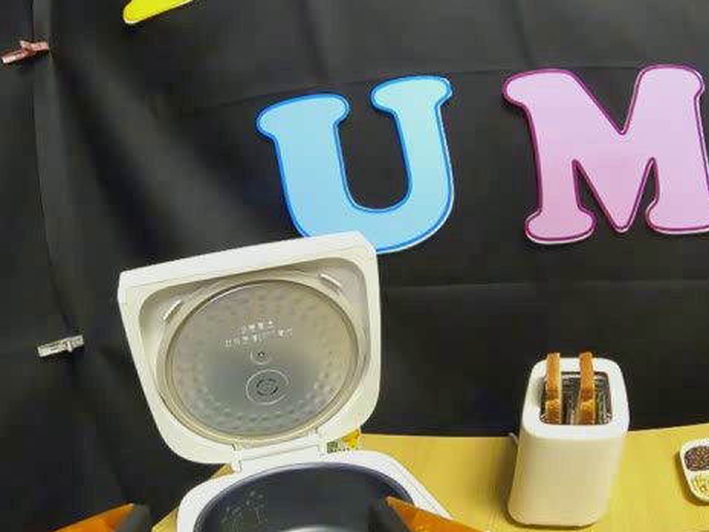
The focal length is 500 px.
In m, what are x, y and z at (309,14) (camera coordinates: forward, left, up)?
(0.766, 0.055, 0.508)

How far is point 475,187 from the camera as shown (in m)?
0.762

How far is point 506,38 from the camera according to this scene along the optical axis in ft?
2.318

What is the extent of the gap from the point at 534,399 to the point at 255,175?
60.8 cm

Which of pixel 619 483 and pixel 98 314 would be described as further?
pixel 98 314

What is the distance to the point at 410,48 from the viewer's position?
744 millimetres

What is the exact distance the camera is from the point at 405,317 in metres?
0.813

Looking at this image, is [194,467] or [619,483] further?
[194,467]

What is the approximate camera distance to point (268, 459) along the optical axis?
49.1cm

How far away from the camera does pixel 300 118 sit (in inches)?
31.62

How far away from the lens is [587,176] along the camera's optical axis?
27.94 inches

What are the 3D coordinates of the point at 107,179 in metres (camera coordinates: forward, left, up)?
(0.900, 0.500, 0.210)

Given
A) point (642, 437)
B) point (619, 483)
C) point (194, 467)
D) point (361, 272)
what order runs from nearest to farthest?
1. point (361, 272)
2. point (619, 483)
3. point (642, 437)
4. point (194, 467)

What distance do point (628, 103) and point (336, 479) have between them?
74.1 cm

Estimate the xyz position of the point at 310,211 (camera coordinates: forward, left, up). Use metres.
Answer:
(0.827, 0.072, 0.105)

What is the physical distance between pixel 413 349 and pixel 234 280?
467 mm

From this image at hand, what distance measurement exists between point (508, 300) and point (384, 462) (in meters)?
0.399

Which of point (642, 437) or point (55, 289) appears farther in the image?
point (55, 289)

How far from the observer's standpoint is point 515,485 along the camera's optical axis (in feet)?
1.709

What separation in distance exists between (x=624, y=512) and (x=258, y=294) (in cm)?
56.2

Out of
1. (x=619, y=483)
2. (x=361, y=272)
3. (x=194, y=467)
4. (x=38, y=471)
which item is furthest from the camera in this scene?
(x=194, y=467)

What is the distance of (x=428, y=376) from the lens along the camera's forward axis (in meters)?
0.818

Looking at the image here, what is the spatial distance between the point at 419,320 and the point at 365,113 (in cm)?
39.6
